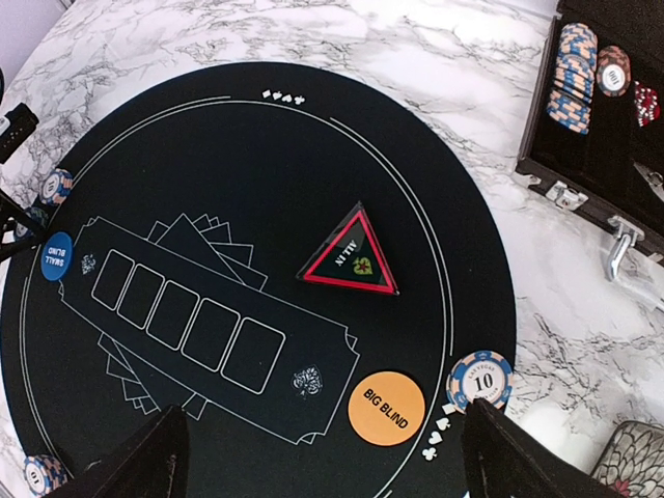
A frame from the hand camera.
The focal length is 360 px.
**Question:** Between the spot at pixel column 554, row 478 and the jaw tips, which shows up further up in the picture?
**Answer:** The jaw tips.

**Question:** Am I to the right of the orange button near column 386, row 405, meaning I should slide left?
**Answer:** No.

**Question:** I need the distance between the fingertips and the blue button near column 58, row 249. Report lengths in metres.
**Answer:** 0.322

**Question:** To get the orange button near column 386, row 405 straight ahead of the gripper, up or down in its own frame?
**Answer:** down

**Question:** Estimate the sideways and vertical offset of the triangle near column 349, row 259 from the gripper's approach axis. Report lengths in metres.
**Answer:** right by 0.017, down by 0.025

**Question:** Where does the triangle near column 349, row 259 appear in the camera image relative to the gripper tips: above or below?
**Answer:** Above.

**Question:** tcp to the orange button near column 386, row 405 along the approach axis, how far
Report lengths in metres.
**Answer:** 0.083

